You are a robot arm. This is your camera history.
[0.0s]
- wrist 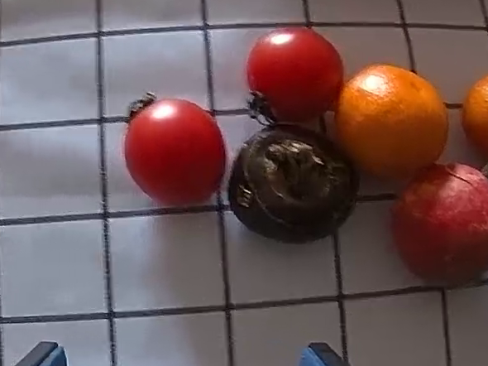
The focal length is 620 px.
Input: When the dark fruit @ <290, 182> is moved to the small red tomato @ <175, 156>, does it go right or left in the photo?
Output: Left
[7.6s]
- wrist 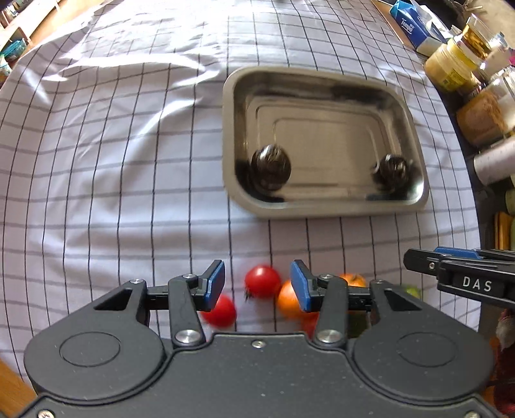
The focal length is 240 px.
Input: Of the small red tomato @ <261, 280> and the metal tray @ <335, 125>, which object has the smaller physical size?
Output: The small red tomato
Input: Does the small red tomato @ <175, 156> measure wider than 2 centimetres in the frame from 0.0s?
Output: Yes
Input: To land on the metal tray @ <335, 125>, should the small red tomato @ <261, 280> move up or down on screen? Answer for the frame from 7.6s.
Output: Up
